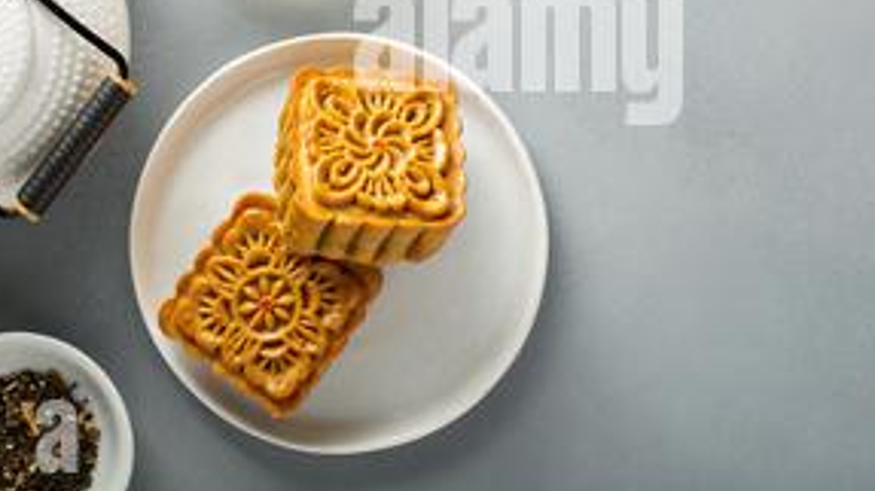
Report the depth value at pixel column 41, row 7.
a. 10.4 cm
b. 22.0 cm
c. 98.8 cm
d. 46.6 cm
c
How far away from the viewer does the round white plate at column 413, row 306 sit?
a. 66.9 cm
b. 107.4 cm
b
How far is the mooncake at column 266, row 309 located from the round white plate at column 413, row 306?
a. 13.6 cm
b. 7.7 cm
b
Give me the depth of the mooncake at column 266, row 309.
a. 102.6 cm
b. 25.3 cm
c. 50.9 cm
a
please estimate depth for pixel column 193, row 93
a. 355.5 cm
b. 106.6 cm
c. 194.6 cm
b
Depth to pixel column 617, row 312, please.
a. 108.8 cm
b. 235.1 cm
a
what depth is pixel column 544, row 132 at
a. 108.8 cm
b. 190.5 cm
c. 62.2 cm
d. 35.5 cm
a
